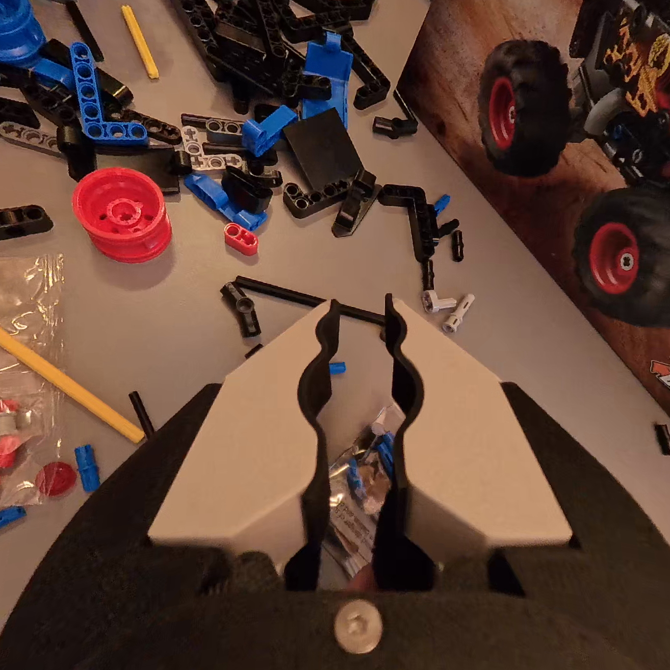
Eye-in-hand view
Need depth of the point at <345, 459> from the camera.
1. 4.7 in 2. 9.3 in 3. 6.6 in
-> 3.
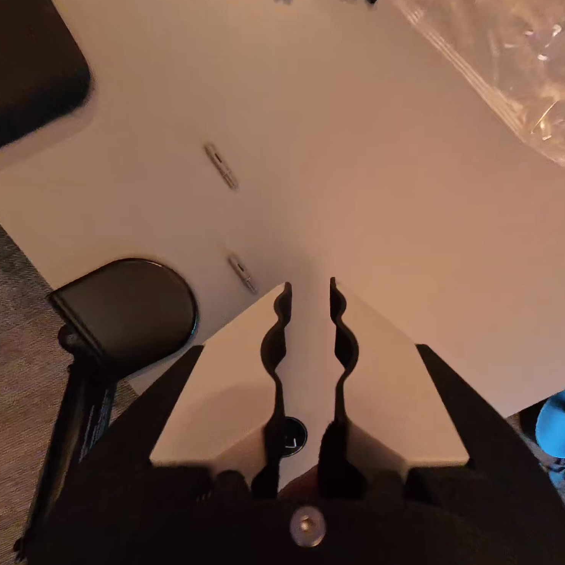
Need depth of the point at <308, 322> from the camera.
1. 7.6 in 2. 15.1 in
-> 1.
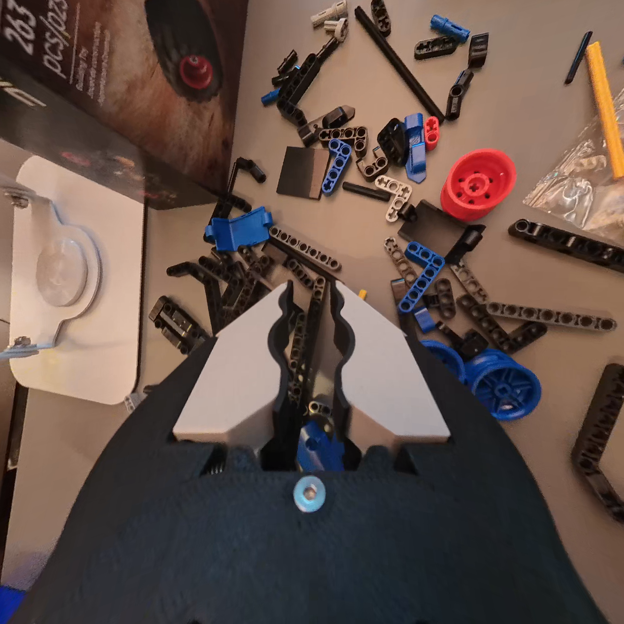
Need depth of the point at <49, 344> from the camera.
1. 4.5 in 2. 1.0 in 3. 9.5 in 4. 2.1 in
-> 3.
